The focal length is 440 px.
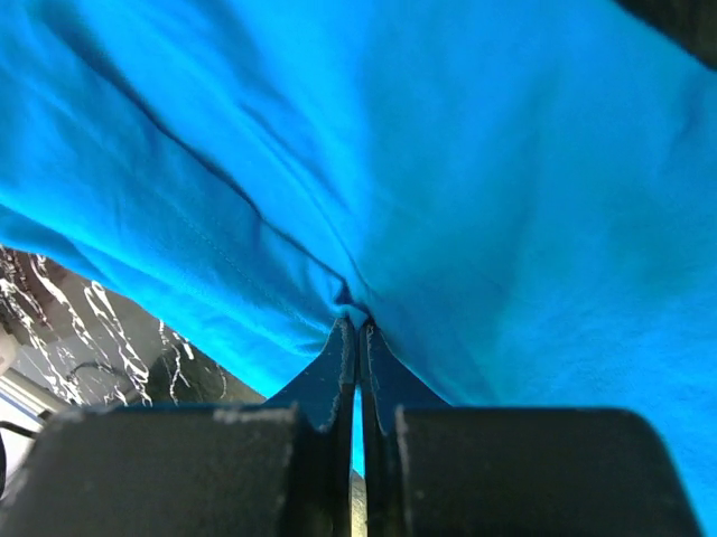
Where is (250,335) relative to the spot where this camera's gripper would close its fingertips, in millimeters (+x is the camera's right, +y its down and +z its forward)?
(-46, 7, 37)

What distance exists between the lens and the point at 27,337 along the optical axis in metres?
0.38

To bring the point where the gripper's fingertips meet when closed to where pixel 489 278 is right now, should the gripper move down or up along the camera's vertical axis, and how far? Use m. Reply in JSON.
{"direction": "up", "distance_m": 0.018}

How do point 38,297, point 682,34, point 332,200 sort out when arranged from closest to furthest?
point 682,34 < point 332,200 < point 38,297

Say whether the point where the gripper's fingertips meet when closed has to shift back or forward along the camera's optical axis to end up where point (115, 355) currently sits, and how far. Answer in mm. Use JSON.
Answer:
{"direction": "forward", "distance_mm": 154}

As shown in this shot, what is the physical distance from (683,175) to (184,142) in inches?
5.82

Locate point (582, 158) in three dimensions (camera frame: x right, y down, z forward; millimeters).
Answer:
(49, -26, 98)

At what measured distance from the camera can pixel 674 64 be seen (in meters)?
0.08

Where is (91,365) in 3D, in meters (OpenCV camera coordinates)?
(-0.211, 0.072, 0.338)

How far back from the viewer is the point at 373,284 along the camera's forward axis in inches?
5.53

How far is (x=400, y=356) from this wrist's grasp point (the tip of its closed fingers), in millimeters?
17

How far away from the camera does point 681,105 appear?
85mm

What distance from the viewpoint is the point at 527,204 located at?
10.9 cm

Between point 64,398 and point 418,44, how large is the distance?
19.14 inches

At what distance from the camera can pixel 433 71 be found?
10.2 cm

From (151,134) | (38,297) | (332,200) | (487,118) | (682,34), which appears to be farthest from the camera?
(38,297)

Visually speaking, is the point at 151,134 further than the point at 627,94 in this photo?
Yes

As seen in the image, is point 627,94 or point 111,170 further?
point 111,170

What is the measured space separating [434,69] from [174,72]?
89 millimetres

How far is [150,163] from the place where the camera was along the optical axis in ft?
0.51

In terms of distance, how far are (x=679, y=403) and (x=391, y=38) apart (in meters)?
0.12

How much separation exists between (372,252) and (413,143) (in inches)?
1.41

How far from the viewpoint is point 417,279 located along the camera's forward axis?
134mm

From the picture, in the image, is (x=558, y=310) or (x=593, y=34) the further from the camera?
(x=558, y=310)

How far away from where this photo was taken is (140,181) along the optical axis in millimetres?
156

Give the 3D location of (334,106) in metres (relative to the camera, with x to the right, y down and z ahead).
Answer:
(-0.008, -0.045, 0.118)

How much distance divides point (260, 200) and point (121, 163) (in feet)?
0.18
